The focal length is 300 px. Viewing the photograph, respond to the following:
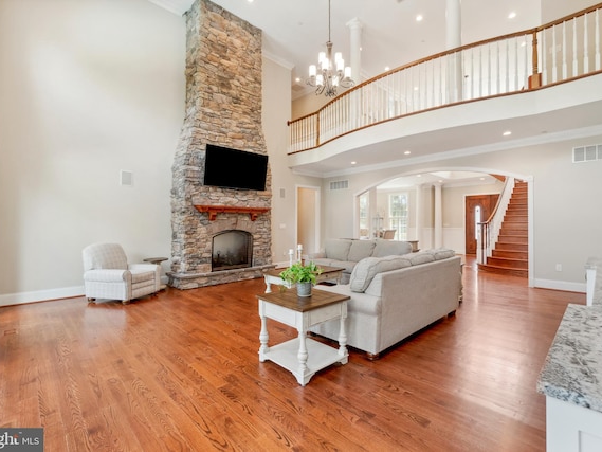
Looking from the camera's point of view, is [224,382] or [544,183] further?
[544,183]

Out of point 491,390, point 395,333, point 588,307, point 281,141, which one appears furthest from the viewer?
point 281,141

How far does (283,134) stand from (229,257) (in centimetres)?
377

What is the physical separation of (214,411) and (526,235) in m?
8.50

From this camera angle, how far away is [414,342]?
3180 millimetres

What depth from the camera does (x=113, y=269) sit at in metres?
5.07

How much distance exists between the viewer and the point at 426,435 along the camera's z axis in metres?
1.77

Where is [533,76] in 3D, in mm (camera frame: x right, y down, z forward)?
(3604, -2308, 4486)

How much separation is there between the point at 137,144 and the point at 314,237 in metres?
5.66

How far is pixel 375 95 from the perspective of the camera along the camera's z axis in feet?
20.8

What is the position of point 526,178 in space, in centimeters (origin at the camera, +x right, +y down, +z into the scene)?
(447, -94, 574)

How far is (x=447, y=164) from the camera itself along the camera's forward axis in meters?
6.77

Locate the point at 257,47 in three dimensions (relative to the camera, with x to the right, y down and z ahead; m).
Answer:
(-1.02, -4.26, 7.09)

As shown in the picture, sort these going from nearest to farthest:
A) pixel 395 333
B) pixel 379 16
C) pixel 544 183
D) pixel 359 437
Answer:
pixel 359 437
pixel 395 333
pixel 544 183
pixel 379 16

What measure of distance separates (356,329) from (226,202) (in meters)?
4.39

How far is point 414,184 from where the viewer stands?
37.5 feet

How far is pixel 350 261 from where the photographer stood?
234 inches

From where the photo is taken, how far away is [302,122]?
26.6ft

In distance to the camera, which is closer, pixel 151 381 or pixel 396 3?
pixel 151 381

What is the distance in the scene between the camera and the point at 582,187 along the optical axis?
514 centimetres

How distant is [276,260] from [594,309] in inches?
284

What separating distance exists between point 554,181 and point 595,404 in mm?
6441

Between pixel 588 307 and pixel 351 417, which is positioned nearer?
pixel 588 307
